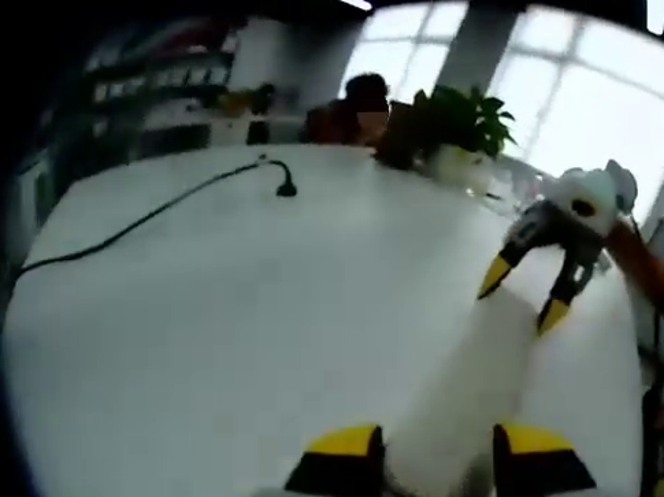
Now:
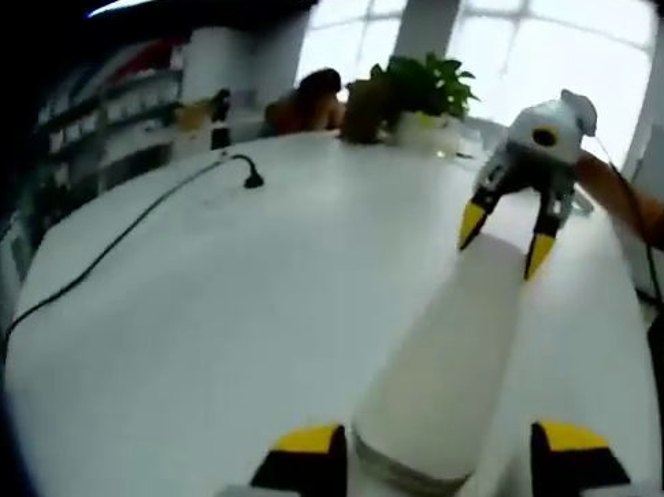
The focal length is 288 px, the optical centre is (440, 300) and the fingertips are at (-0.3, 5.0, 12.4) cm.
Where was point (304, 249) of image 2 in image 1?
[328, 272]
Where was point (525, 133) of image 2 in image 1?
[564, 200]
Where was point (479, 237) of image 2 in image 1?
[499, 290]
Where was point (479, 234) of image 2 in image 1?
[500, 287]
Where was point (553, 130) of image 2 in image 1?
[593, 203]
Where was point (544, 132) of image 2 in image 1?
[584, 203]
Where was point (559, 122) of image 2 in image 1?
[600, 195]
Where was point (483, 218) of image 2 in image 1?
[507, 271]
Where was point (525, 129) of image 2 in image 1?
[565, 196]
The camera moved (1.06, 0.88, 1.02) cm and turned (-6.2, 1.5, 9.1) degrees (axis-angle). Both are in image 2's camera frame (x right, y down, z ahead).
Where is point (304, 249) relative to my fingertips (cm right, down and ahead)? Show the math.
Same point in image 1: (328, 272)
Lens distortion: too large to triangulate
Depth by eye ≈ 25.6 cm
Right of the camera ≈ -13.4 cm
Down from the camera ≈ -5.0 cm
Offset = (right, down, depth) - fingertips = (-13.4, -5.0, 25.6) - (-0.3, 5.0, 12.4) = (-13.1, -10.0, 13.2) cm
Is that point where the fingertips would close? no
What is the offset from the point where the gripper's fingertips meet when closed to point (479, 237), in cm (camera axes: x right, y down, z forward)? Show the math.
Same point in image 1: (499, 290)
Lens distortion: too large to triangulate
Depth by eye ≈ 29.2 cm
Right of the camera ≈ 4.0 cm
Down from the camera ≈ -6.6 cm
Offset = (right, down, depth) - fingertips = (4.0, -6.6, 29.2) - (-0.3, 5.0, 12.4) = (4.3, -11.6, 16.8) cm
Is that point where the fingertips would close? no
